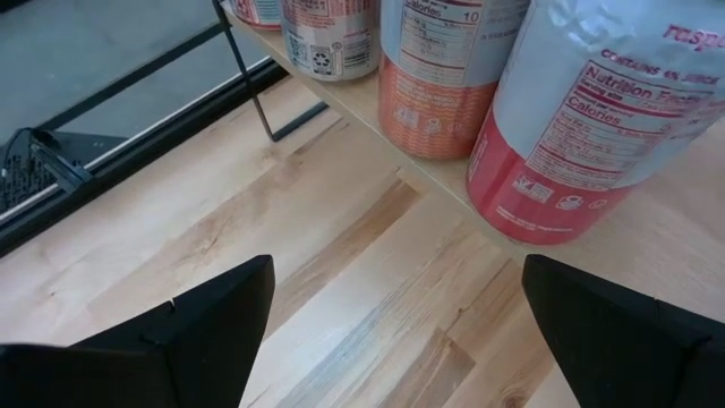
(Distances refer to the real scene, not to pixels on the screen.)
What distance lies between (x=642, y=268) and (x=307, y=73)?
203 mm

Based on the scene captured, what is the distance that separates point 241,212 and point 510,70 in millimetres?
272

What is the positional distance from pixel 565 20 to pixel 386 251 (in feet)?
0.78

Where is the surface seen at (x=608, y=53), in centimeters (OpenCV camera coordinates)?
(6.9, -4.4, 10.3)

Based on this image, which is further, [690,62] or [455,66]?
[455,66]

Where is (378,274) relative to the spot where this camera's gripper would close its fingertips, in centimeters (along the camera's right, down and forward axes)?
(0.1, 3.8, 20.6)

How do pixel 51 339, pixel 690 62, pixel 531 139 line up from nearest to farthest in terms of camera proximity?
pixel 690 62 < pixel 531 139 < pixel 51 339

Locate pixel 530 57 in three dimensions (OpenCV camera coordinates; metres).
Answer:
(0.058, -0.053, 0.127)

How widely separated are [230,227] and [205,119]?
0.13m

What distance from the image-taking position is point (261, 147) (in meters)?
0.38

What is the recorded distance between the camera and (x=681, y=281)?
6.53 inches

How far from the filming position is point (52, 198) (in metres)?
0.33

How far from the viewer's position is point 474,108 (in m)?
0.16

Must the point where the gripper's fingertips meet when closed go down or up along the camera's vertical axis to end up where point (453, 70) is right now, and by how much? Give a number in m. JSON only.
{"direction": "up", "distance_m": 0.073}

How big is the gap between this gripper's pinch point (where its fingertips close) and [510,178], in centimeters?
7.9

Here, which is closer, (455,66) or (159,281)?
(455,66)

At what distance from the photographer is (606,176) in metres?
0.13

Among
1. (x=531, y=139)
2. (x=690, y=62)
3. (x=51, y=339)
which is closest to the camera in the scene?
(x=690, y=62)

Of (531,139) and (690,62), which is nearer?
(690,62)

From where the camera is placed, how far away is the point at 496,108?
0.498 ft

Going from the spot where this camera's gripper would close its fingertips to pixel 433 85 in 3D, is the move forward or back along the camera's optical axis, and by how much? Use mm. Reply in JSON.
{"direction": "forward", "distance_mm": 41}

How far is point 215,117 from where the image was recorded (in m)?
0.39

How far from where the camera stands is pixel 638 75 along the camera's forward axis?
101 mm

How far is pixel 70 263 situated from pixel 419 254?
0.31m

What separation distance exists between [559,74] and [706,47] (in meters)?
0.04

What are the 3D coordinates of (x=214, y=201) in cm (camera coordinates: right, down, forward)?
(-14.3, -0.7, 34.8)

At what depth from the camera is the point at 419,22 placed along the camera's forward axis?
0.13m
